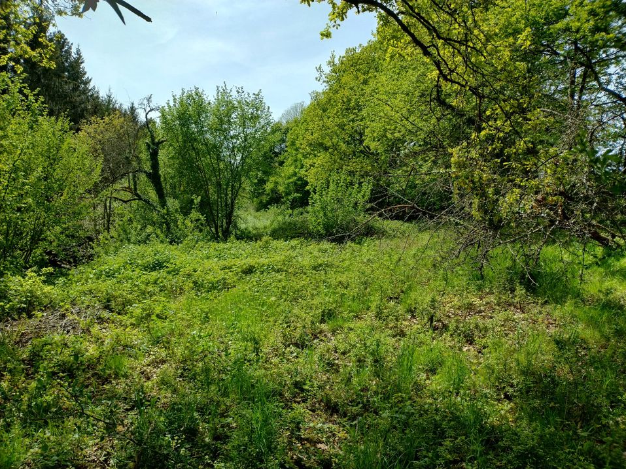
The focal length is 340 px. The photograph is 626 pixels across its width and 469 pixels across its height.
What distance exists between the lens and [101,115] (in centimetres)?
2836

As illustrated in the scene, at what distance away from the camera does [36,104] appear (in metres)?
10.6

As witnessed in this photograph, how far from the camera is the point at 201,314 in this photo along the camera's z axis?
6.23m

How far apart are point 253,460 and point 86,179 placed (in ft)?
38.5

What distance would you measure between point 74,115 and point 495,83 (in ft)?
105

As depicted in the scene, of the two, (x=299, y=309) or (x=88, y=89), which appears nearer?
(x=299, y=309)

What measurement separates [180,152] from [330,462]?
1881 centimetres

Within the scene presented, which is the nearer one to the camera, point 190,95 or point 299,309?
point 299,309

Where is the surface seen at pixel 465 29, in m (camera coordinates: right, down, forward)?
(1.70, -2.30, 3.79)

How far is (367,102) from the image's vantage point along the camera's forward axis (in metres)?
19.1

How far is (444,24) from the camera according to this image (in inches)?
193

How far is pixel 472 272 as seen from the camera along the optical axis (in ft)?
26.1

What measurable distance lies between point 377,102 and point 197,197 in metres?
10.7

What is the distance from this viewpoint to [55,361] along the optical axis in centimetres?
416

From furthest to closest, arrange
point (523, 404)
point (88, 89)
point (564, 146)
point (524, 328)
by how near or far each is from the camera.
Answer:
point (88, 89) → point (524, 328) → point (564, 146) → point (523, 404)

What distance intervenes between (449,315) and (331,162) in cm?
1537

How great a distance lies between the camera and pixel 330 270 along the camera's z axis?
367 inches

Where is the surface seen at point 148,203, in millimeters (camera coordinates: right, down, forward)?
(-9213, -1744, 19039)

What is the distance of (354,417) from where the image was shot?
376 cm

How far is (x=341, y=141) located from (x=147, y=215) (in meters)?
12.0

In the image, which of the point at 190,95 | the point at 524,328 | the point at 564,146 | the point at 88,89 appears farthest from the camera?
the point at 88,89

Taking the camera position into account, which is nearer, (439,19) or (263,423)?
(263,423)

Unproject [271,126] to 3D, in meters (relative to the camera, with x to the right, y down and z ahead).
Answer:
(-2.51, -6.48, 20.31)
